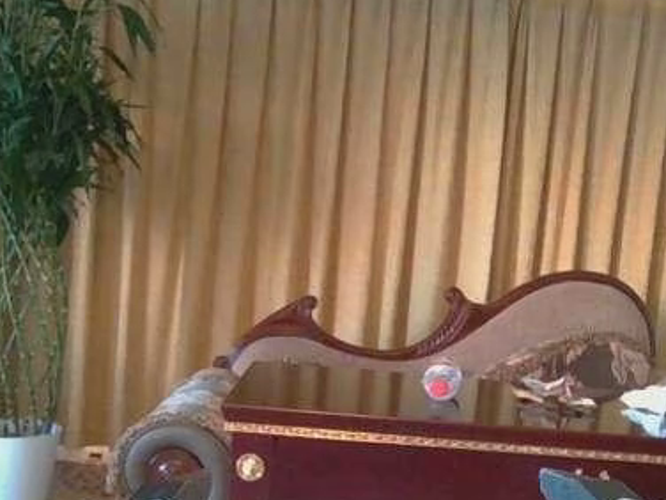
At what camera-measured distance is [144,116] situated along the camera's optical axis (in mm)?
3217

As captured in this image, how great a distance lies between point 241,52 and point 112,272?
1151mm

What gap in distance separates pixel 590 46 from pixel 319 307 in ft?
5.712

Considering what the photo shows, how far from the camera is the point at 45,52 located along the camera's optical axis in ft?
7.856

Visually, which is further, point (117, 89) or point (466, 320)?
point (117, 89)

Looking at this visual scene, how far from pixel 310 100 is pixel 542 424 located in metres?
2.382

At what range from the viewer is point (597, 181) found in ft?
10.832

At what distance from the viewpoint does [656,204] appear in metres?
3.302

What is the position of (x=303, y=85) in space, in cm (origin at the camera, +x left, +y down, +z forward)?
(13.1, -73.3, 324.1)

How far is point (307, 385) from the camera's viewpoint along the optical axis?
1294mm

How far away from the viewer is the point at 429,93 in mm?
3258

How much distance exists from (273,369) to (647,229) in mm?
2497

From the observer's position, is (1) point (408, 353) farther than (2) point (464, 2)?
No

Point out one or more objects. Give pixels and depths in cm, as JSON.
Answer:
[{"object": "red label", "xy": [441, 385], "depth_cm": 123.9}]

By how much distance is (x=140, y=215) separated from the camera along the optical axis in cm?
320.8

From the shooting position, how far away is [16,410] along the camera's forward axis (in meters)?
2.604

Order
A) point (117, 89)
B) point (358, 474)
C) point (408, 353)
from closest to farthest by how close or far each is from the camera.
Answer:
1. point (358, 474)
2. point (408, 353)
3. point (117, 89)

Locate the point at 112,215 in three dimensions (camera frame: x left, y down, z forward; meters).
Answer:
(0.998, -0.152, 3.202)
